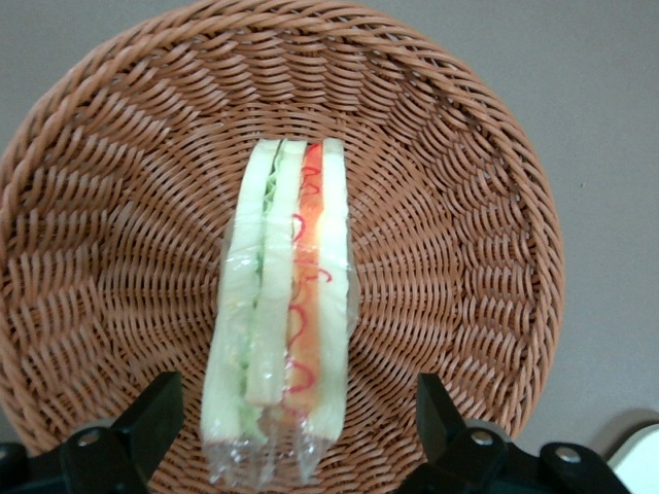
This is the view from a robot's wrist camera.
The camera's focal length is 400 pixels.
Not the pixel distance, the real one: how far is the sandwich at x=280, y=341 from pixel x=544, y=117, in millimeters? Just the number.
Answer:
229
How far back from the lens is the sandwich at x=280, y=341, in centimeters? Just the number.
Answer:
14.1
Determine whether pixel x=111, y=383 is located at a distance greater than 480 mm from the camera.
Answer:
No.
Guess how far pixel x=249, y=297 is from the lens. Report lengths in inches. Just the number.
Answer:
5.9
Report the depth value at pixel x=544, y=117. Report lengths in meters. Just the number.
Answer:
0.259
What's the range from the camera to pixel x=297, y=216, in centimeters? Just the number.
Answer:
17.6
